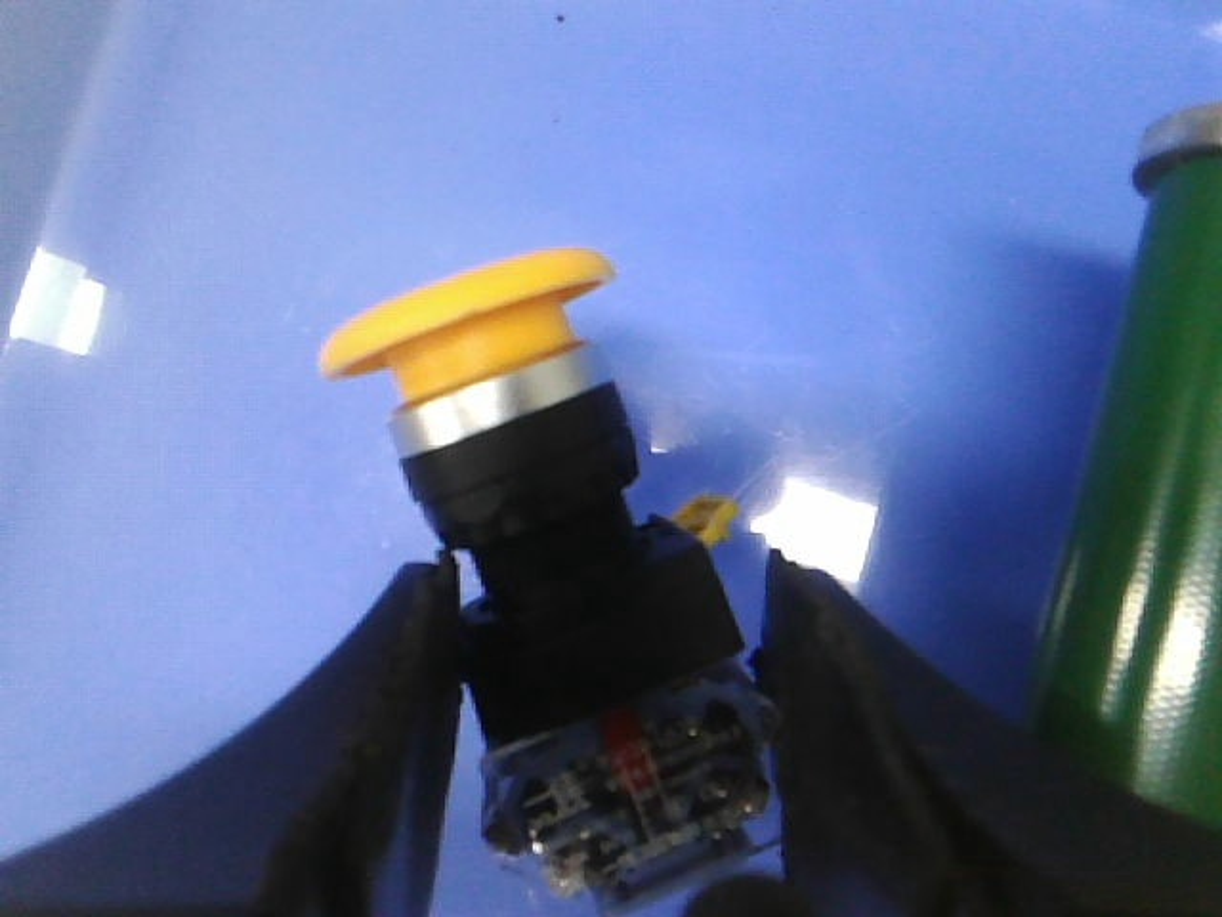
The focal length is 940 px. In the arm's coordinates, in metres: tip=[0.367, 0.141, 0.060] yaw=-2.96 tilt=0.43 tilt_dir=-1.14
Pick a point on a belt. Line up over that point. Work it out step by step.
Belt: at (1137, 495)
Going straight down, the gripper lands at: (609, 687)
Error right in the picture ≈ 0.060 m
Error up in the picture ≈ 0.026 m
Picture right, in the arm's axes = (cos(yaw), sin(yaw)) = (cos(-2.96), sin(-2.96)) = (-0.984, -0.181)
Picture up, in the arm's axes = (-sin(yaw), cos(yaw)) = (0.181, -0.984)
Move = error right × picture right + error up × picture up = 0.060 × (-0.984, -0.181) + 0.026 × (0.181, -0.984) = (-0.054, -0.036) m
Target = tip + move = (0.367, 0.141) + (-0.054, -0.036) = (0.313, 0.105) m
Distance to move = √((-0.054)² + (-0.036)²) = 0.065 m
Lined up to begin with (within 0.02 m)? 0.065 ≥ 0.02, so no
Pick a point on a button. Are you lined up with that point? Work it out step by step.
Button: at (556, 610)
Going straight down, the gripper lands at: (609, 687)
Error right in the picture ≈ -0.004 m
Error up in the picture ≈ 0.011 m
Picture right, in the arm's axes = (cos(yaw), sin(yaw)) = (cos(-2.96), sin(-2.96)) = (-0.984, -0.181)
Picture up, in the arm's axes = (-sin(yaw), cos(yaw)) = (0.181, -0.984)
Move = error right × picture right + error up × picture up = -0.004 × (-0.984, -0.181) + 0.011 × (0.181, -0.984) = (0.006, -0.010) m
Target = tip + move = (0.367, 0.141) + (0.006, -0.010) = (0.373, 0.131) m
Distance to move = √(0.006² + (-0.010)²) = 0.012 m
Lined up (within 0.02 m)? 0.012 < 0.02, so yes
